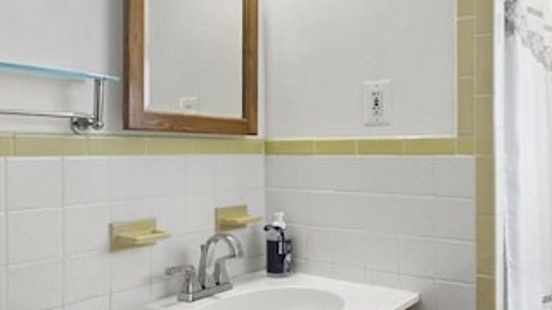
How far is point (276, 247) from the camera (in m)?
1.666
